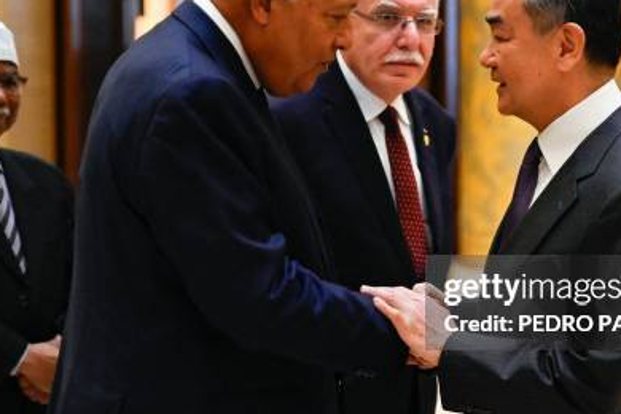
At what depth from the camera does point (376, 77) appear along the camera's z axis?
22.5ft

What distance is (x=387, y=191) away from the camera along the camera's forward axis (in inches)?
260

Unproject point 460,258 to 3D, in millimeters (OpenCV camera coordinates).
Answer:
(841, 289, 15252)

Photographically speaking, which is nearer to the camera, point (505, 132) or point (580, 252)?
point (580, 252)

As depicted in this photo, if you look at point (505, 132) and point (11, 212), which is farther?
point (505, 132)

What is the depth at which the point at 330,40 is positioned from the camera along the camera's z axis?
501 cm

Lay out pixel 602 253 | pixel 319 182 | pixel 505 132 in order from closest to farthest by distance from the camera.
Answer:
pixel 602 253, pixel 319 182, pixel 505 132

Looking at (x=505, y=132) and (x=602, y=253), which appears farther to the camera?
(x=505, y=132)

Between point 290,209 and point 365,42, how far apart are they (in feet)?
6.73

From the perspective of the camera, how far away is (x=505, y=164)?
16.5 metres

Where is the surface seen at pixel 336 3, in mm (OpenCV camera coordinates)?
(48, -370, 4979)

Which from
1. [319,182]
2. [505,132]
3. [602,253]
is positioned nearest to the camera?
[602,253]

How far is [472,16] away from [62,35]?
3.20m

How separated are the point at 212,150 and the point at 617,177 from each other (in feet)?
2.24

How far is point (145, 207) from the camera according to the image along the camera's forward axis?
15.3ft

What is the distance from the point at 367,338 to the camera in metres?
5.03

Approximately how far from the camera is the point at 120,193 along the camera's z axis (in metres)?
4.72

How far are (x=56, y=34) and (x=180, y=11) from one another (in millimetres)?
13369

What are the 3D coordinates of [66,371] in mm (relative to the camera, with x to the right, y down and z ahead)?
(-445, 300, 4975)

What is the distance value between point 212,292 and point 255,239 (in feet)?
0.43

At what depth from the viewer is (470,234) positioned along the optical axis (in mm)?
16789

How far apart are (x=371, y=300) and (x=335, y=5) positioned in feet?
1.95

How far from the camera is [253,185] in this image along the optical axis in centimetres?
471
